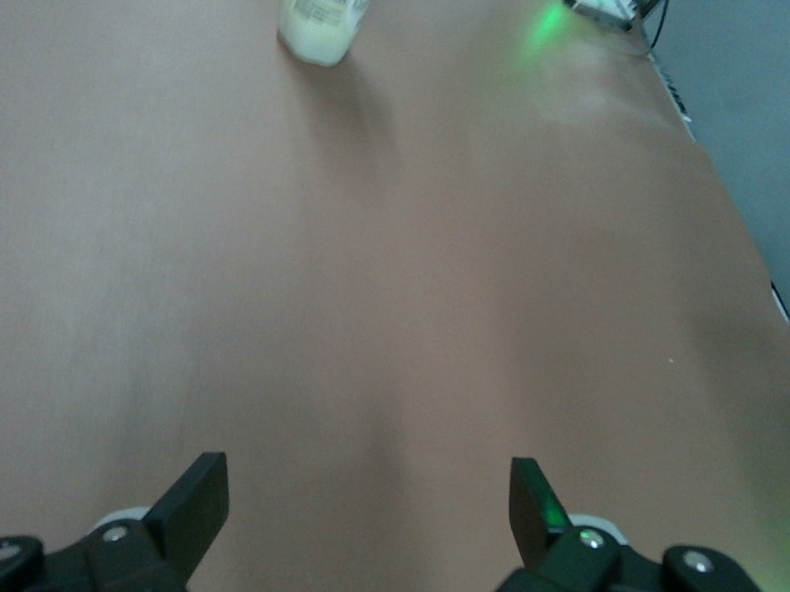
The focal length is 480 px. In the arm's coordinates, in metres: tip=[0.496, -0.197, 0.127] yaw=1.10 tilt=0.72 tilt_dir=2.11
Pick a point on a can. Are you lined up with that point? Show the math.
Can: at (324, 25)
Going straight down, the gripper lands at: (282, 516)
Offset right in the image ≈ -0.014 m (measured in the arm's xy plane; from this camera angle, the point appears right of the landing spot)
Offset up in the image ≈ 0.395 m
Image right, in the arm's axes = (cos(yaw), sin(yaw)) = (cos(1.10), sin(1.10)) = (0.454, 0.891)
Image up, in the arm's axes = (-sin(yaw), cos(yaw)) = (-0.891, 0.454)
Move = offset right × image right + offset up × image up = -0.014 × (0.454, 0.891) + 0.395 × (-0.891, 0.454) = (-0.358, 0.167) m
Target = tip + move = (0.496, -0.197) + (-0.358, 0.167) = (0.138, -0.030) m
Distance to move = √((-0.358)² + 0.167²) = 0.395 m
Lined up (within 0.02 m)? 0.395 ≥ 0.02, so no
